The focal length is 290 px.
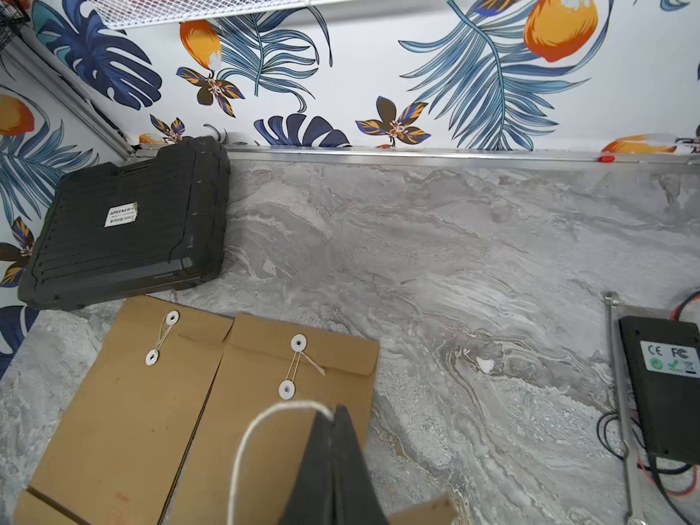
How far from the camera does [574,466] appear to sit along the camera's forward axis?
352mm

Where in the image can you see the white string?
(246,436)

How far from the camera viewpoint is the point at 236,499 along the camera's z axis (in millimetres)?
383

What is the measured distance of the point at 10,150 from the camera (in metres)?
0.532

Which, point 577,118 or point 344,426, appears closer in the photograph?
point 344,426

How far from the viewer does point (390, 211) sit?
521 mm

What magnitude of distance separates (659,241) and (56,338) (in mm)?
1005

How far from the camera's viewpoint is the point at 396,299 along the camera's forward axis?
458mm

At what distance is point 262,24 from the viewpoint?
0.431 metres

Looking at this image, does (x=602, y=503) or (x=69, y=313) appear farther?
(x=69, y=313)

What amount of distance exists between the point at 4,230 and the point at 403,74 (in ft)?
2.604

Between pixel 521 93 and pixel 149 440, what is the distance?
0.739 metres

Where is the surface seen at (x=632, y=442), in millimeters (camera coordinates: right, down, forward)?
(313, 186, 349)

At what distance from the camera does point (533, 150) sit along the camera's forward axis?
0.536m

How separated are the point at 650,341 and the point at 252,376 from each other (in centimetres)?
51.3

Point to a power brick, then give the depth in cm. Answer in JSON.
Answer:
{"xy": [677, 392], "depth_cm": 34.4}

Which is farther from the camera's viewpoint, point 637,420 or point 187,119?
point 187,119

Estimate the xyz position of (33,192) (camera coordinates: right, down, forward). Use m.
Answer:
(-0.662, -0.136, 0.572)

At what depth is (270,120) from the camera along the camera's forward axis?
0.599 m
